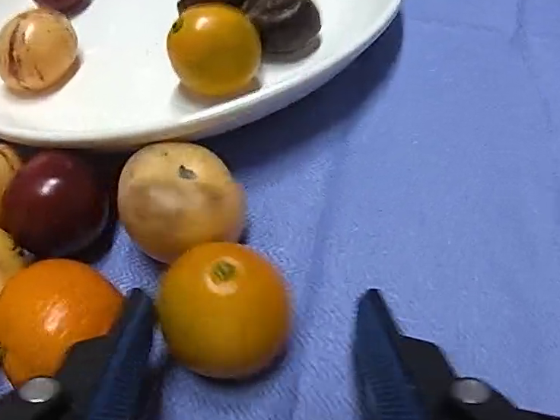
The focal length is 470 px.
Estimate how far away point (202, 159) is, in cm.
14.8
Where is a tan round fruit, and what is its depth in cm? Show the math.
Position in the image: (177, 197)
Edge pixels: (120, 216), (233, 180)
Apparent span = √((233 − 120)² + (216 − 180)²) = 119 px
Real span ≈ 3.8 cm
Distance = focal length × real span ÷ apparent span = 470 × 3.8 ÷ 119 = 15.0 cm
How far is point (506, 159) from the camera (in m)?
0.17
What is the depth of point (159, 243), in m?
0.14
